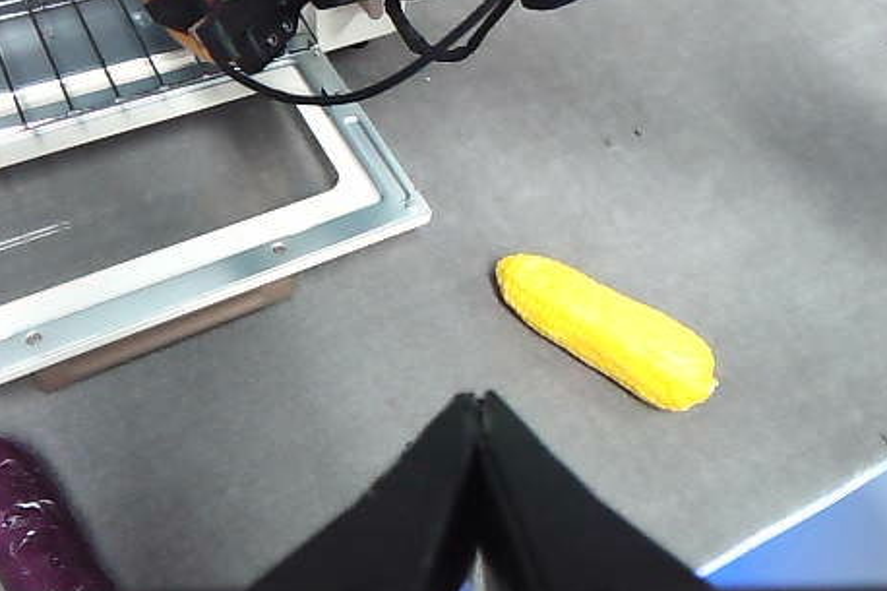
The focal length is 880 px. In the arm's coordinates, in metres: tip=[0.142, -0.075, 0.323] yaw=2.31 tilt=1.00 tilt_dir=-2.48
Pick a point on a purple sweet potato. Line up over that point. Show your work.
Purple sweet potato: pixel (20, 516)
Where the gripper would land: below the image
Gap right in the image ~ -0.164 m
Gap up in the image ~ 0.082 m
Image right, in the arm's axes = (cos(yaw), sin(yaw)) = (cos(2.31), sin(2.31)) = (-0.674, 0.739)
Image up, in the arm's axes = (-sin(yaw), cos(yaw)) = (-0.739, -0.674)
Move = gap right * image right + gap up * image up = -0.164 * (-0.674, 0.739) + 0.082 * (-0.739, -0.674) = (0.050, -0.176) m
Target = tip + move = (0.142, -0.075) + (0.050, -0.176) = (0.192, -0.251) m
Distance to move = sqrt(0.050**2 + (-0.176)**2) = 0.183 m
Already lined up (within 0.02 m)? 0.183 >= 0.02, so no
